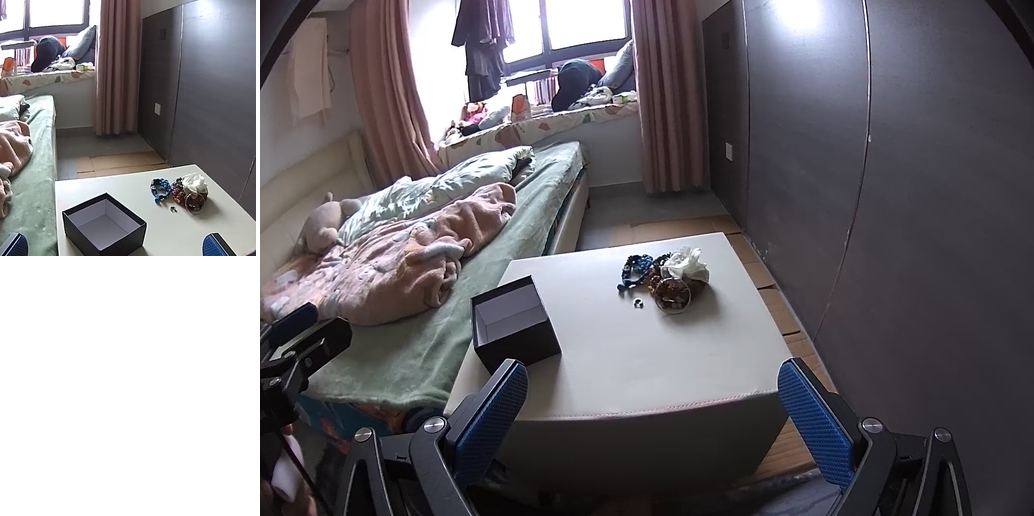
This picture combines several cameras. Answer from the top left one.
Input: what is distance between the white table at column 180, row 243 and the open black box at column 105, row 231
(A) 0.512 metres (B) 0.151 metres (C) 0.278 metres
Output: (B) 0.151 metres
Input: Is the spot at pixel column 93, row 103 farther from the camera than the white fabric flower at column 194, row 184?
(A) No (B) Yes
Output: (B) Yes
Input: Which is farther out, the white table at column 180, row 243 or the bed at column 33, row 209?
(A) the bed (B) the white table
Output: (A) the bed
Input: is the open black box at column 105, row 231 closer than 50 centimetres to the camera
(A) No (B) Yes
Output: (B) Yes
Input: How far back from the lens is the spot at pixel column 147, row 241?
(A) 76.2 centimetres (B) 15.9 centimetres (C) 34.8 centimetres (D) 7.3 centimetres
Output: (C) 34.8 centimetres
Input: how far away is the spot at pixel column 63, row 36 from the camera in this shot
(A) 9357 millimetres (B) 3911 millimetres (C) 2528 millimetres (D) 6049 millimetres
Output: (C) 2528 millimetres
